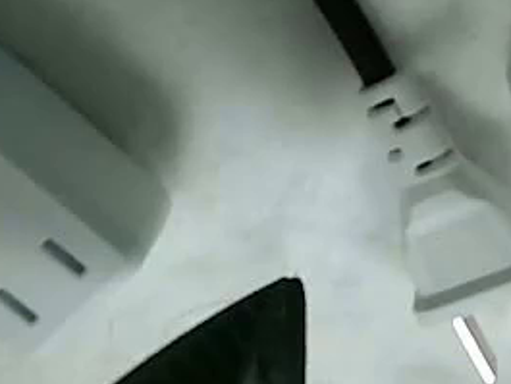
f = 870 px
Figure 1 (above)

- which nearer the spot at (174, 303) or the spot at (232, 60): spot at (232, 60)
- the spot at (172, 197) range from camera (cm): 15.0
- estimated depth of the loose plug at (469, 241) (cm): 14.4
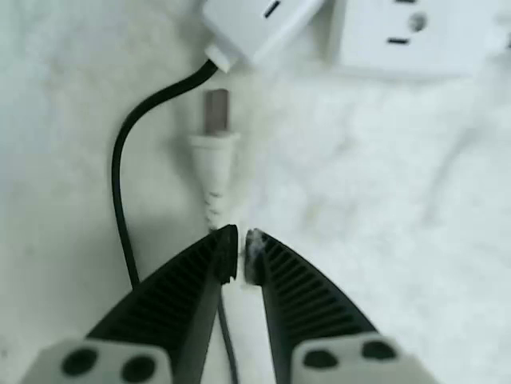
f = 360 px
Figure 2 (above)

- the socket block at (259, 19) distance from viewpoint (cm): 13.0
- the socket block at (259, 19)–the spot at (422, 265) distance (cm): 12.0
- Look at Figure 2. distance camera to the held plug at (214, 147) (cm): 15.0
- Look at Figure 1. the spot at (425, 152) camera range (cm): 14.1
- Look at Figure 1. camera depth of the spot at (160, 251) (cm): 15.6
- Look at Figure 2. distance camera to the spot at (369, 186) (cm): 15.3
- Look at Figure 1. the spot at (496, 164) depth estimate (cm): 14.3
